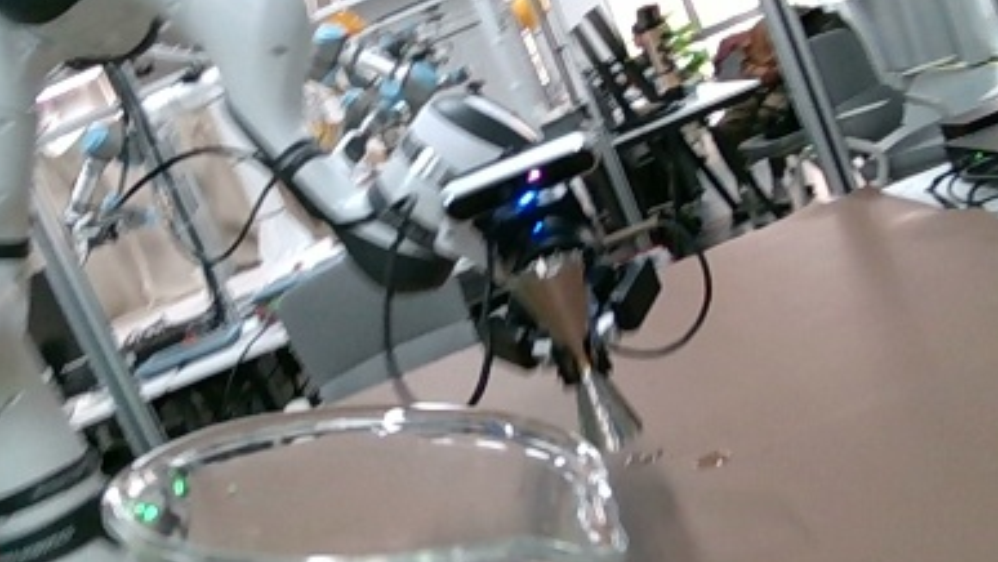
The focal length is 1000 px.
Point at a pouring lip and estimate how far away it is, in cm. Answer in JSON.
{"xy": [163, 555], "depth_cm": 9.6}
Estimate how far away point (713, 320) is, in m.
1.194
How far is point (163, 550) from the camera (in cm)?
9.6
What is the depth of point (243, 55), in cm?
71.4
